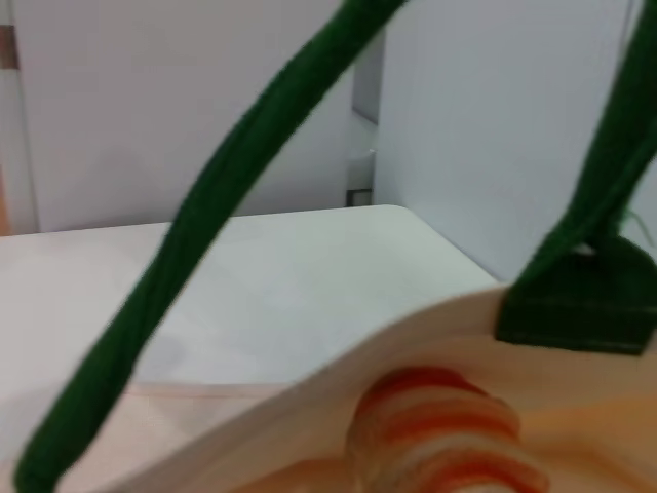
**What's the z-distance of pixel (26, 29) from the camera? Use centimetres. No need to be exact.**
63

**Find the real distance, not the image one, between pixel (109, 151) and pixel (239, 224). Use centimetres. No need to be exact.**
17

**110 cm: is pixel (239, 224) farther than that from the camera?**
no

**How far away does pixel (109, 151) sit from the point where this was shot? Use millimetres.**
713

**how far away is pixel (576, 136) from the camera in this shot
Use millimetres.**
519

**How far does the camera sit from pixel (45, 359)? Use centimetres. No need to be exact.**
48

